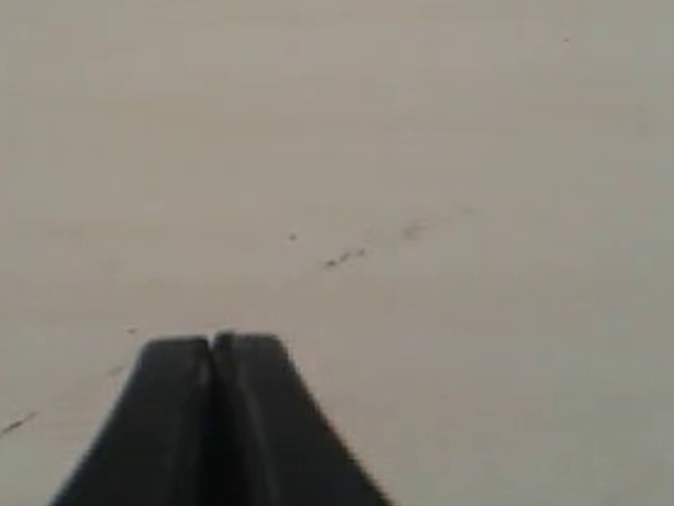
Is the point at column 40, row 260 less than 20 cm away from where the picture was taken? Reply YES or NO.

NO.

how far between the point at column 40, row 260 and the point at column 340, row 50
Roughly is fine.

15 cm.

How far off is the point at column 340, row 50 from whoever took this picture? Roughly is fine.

47 cm.

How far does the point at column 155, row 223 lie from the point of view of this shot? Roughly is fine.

40 cm.

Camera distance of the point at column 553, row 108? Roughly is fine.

44 cm.

